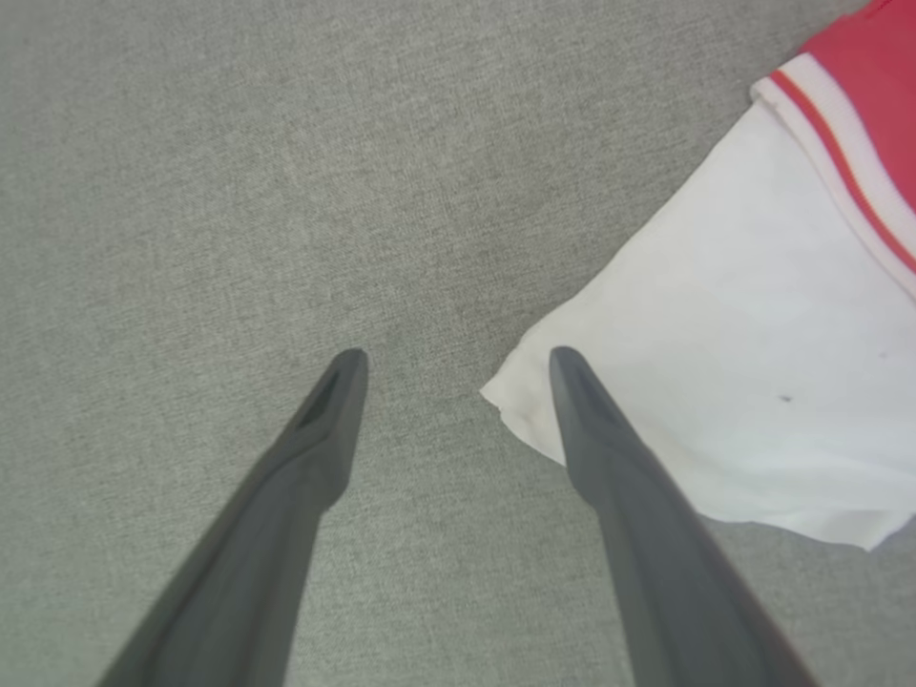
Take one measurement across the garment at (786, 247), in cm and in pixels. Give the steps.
Physical size ≈ 14.0 cm
Edges: (786, 65), (786, 528)
Size in pixels = 528 − 65 = 463 px
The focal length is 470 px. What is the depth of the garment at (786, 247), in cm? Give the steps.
Distance from the camera = focal length × physical size / size in pixels = 470 × 14.0 / 463 = 14.2 cm
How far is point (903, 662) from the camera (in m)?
0.135
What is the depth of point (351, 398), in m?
0.091
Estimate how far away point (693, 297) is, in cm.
14.1
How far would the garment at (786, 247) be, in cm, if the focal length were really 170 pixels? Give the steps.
Distance from the camera = focal length × physical size / size in pixels = 170 × 14.0 / 463 = 5.1 cm
